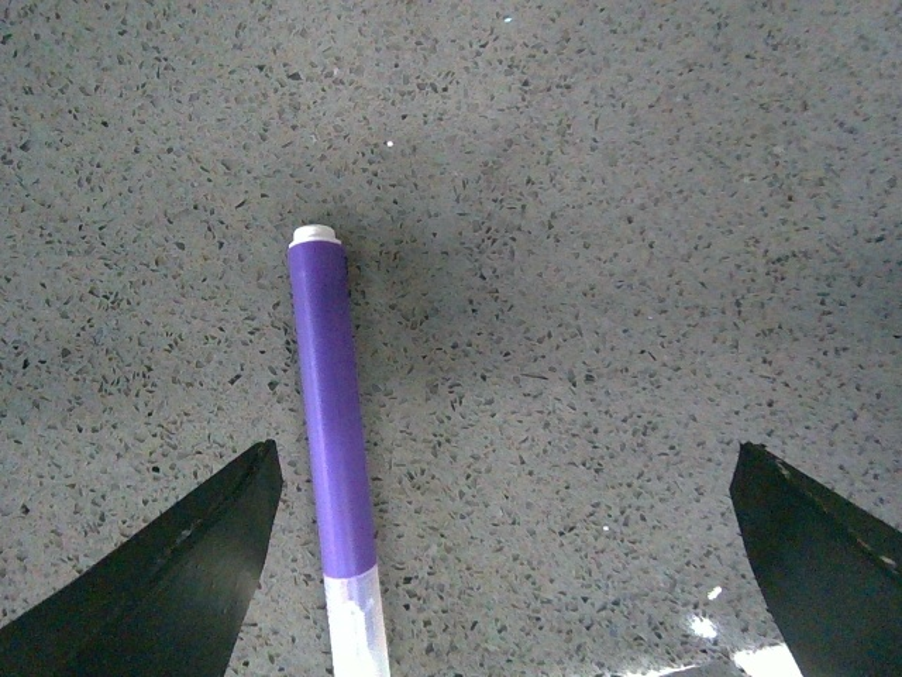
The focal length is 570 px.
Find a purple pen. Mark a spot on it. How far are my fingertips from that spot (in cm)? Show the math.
Where the fingertips would meet: pixel (500, 465), depth ~ 10.2 cm
Purple pen: pixel (334, 425), depth ~ 15.4 cm
Ahead = object depth - fingertip depth = 15.4 - 10.2 = 5.2 cm
Right of the fingertips ~ -4.1 cm
Down from the fingertips ~ 0.0 cm
Straight-line distance = sqrt(ahead**2 + right**2 + down**2) = sqrt(5.2**2 + (-4.1)**2 + 0.0**2) = 6.6 cm
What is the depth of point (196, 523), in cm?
7.5
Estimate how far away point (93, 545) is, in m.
0.156
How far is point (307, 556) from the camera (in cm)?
16.1
